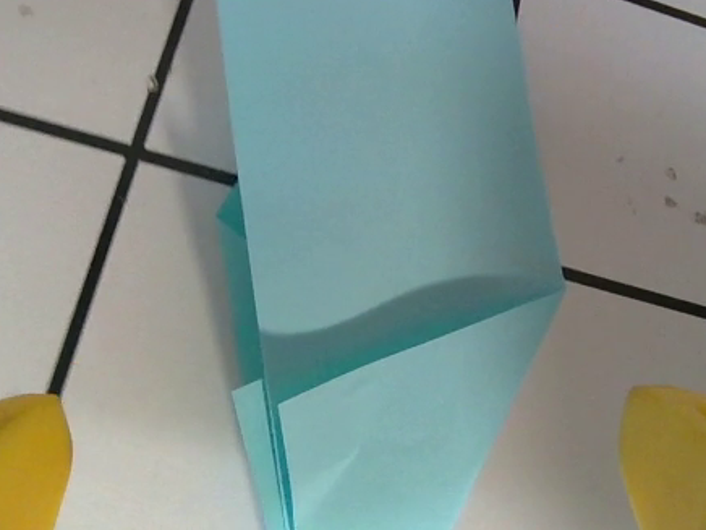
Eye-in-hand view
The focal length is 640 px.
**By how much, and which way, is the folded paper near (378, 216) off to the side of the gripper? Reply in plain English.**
Something like 1.1 centimeters to the right.

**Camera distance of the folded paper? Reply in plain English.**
16.7 centimeters from the camera.

